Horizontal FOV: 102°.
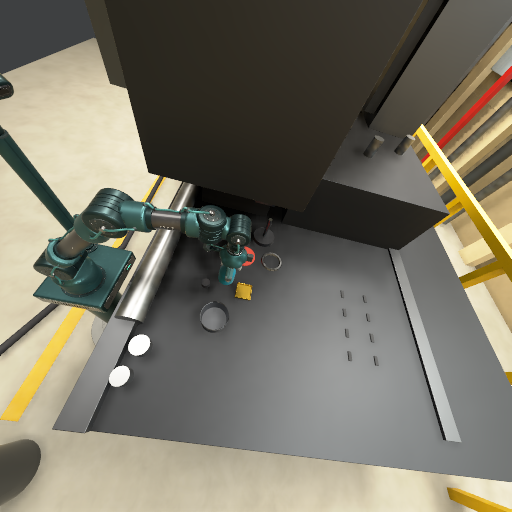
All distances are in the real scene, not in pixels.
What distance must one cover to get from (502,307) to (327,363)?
3.195 metres

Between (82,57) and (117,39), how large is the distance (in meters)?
5.433

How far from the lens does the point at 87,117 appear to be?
286.4cm

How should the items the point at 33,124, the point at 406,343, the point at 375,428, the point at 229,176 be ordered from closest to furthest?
the point at 229,176 < the point at 375,428 < the point at 406,343 < the point at 33,124

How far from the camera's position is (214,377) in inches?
30.38

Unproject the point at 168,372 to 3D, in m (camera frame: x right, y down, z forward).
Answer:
(-0.320, 0.425, 0.750)

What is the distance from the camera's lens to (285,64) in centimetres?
40.9

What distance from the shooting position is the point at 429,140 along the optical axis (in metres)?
2.335

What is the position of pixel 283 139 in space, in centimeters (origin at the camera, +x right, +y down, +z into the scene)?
(7.1, -29.9, 52.7)

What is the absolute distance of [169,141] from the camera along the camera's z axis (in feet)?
1.866

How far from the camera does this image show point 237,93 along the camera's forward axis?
0.458 metres

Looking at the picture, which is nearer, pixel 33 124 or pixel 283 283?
pixel 283 283

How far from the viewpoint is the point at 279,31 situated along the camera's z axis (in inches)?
14.69

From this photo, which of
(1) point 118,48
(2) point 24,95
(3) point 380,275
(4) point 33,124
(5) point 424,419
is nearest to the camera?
(1) point 118,48

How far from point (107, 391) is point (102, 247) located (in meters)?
0.699

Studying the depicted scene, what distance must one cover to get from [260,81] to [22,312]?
7.178 ft

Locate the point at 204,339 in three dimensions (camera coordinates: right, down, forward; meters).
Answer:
(-0.209, 0.339, 0.834)

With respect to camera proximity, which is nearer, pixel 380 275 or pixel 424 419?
pixel 424 419

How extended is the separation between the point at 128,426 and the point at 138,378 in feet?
0.431

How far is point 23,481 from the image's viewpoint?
3.490 ft

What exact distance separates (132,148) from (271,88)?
301.7cm

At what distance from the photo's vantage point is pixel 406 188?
1.109m

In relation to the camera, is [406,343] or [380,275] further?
[380,275]
